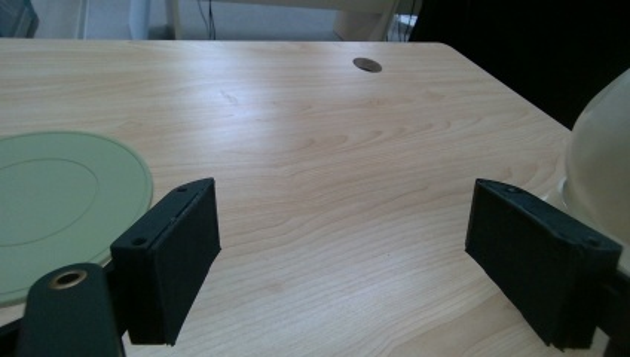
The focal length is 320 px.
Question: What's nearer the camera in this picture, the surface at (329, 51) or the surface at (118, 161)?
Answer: the surface at (118, 161)

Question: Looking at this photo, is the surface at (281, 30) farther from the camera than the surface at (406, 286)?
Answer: yes

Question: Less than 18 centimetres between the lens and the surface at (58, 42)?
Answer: no

